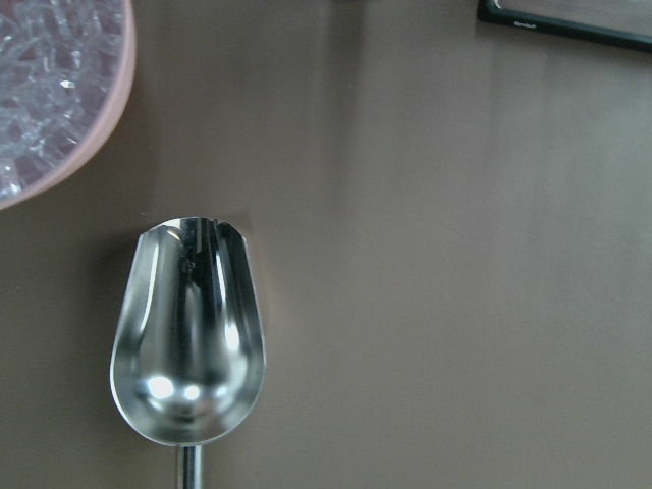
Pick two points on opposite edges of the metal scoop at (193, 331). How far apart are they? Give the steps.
True size ≈ 14.6 cm
Edge pixels: (170, 445), (217, 221)
Size in pixels = √((217 - 170)² + (445 - 221)²) = 229 px
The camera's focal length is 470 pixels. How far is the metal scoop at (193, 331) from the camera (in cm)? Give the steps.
Depth = focal length × true size / size in pixels = 470 × 14.6 / 229 = 30.0 cm
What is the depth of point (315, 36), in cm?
33.0
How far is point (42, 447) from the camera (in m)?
0.33
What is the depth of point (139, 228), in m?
0.33
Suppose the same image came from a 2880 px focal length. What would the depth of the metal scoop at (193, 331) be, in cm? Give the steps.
Depth = focal length × true size / size in pixels = 2880 × 14.6 / 229 = 183.6 cm
